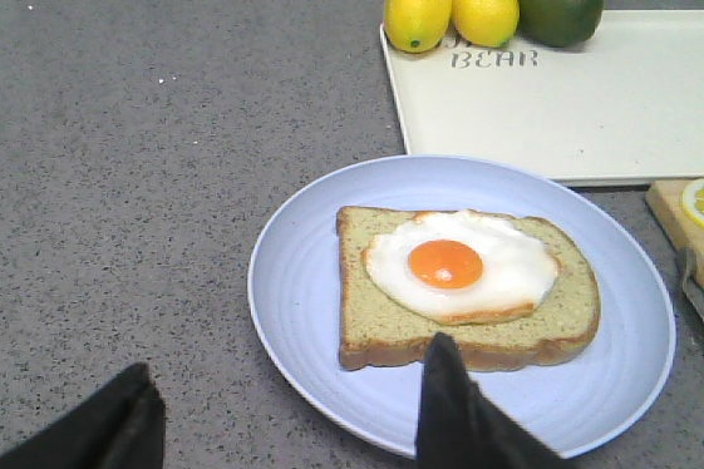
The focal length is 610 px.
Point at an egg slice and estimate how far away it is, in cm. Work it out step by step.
Location: (462, 266)
Endpoints: (367, 270), (558, 263)
Size in pixels = sqrt((558 - 367)^2 + (270 - 263)^2) = 191 px
Actual size ≈ 10.7 cm
Depth = focal length * actual size / size in pixels = 610 * 10.7 / 191 = 34.2 cm
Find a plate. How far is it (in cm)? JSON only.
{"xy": [576, 404], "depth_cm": 31.6}
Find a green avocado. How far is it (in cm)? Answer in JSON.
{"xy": [560, 24], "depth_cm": 55.2}
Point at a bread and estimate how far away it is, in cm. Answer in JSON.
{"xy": [382, 332], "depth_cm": 32.7}
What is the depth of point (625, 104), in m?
0.512
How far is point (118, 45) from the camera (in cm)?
60.3
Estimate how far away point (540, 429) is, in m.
0.305
